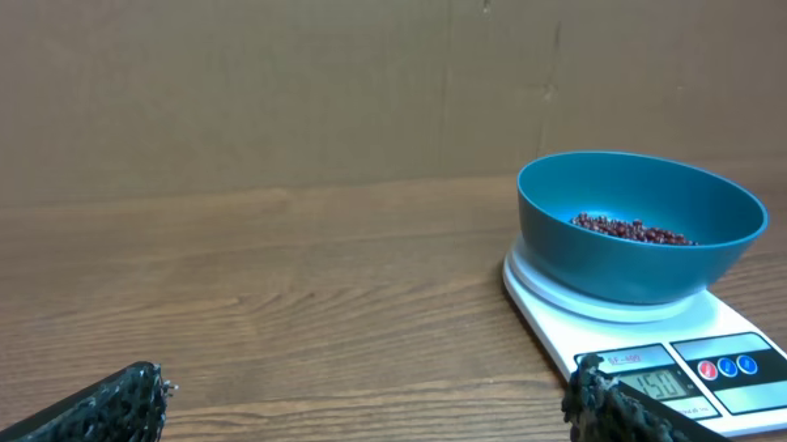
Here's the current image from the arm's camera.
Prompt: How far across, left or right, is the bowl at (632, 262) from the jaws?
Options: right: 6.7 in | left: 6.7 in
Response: right: 6.7 in

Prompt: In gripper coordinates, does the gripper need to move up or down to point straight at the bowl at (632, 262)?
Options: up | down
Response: down

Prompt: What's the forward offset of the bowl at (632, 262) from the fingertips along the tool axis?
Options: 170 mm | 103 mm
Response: 170 mm

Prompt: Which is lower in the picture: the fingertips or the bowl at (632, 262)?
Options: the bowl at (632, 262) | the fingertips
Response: the fingertips

